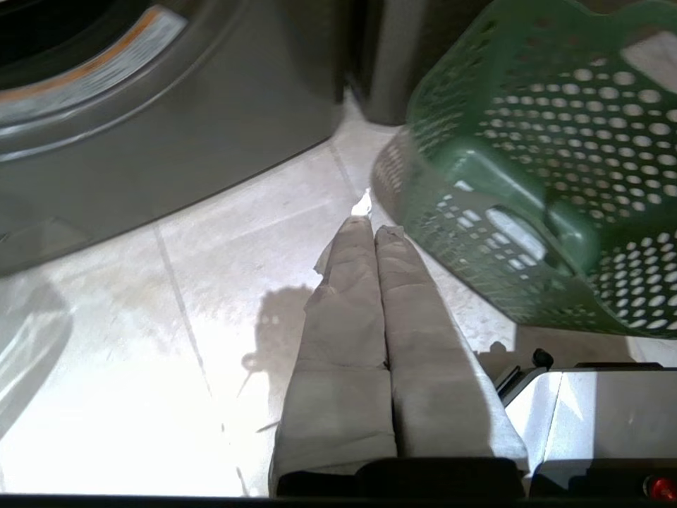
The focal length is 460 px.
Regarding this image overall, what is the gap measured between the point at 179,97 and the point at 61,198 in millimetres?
222

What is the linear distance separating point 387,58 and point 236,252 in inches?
14.91

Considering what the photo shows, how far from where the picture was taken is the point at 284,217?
77.9 cm

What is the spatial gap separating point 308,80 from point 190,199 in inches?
11.09

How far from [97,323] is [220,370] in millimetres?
212

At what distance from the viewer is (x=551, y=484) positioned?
47.2 centimetres

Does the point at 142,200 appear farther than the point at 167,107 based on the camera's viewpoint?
Yes

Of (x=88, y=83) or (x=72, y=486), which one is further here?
(x=72, y=486)

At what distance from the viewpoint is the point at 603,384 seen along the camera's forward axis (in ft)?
1.617

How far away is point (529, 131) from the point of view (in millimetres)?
719

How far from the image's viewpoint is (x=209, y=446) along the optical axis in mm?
687

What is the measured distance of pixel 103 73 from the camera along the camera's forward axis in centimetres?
46.8

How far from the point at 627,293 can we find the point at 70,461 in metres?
0.831

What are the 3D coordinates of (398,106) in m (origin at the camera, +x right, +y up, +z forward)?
(0.097, 0.244, 0.761)

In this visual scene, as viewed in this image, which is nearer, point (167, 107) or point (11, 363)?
point (167, 107)

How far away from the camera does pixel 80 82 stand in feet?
1.528

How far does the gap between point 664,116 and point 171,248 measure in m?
0.717

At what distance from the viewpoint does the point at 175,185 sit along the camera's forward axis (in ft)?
2.249

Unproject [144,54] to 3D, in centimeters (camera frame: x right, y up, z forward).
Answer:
(-20.2, 20.6, 47.1)

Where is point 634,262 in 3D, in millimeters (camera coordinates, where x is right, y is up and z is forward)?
(419, -12, 655)

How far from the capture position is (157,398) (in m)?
0.699
